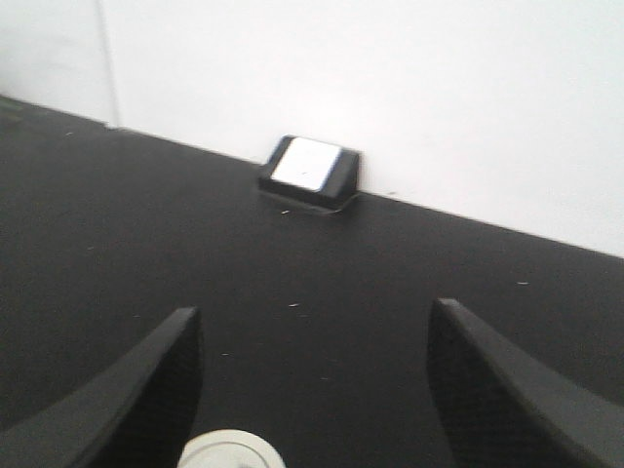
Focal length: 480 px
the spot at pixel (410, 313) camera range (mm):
551
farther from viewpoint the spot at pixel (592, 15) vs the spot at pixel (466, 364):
spot at pixel (592, 15)
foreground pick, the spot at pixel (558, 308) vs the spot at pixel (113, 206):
spot at pixel (558, 308)
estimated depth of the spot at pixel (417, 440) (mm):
414
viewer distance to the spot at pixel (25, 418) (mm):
425
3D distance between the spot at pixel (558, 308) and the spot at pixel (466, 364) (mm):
537
